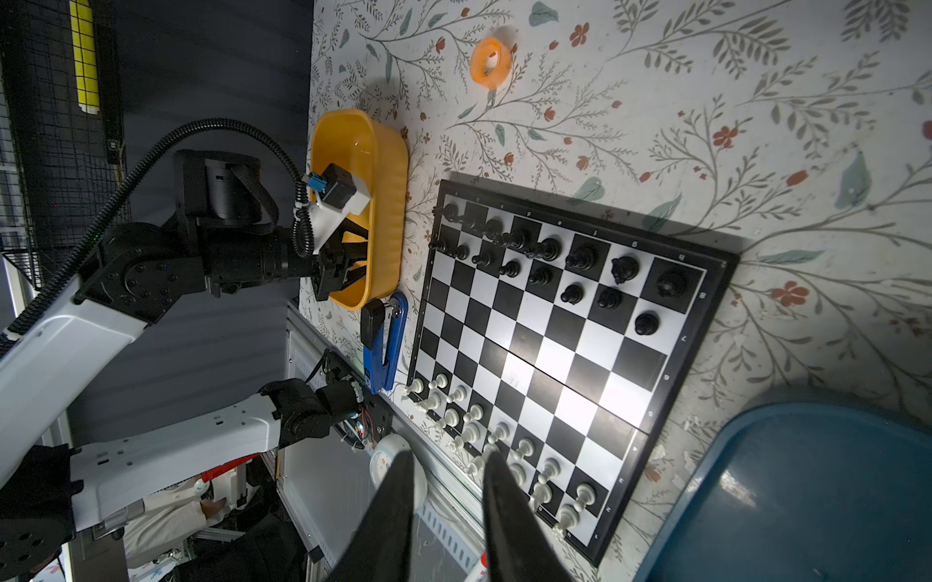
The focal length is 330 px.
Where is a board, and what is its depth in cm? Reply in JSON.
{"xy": [558, 368], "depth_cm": 30.7}
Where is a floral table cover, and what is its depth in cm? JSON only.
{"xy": [736, 120], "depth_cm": 21.9}
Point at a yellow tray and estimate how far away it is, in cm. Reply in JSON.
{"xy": [354, 142], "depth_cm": 50.4}
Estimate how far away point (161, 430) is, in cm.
39.5
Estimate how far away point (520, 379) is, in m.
0.335
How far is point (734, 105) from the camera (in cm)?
21.9
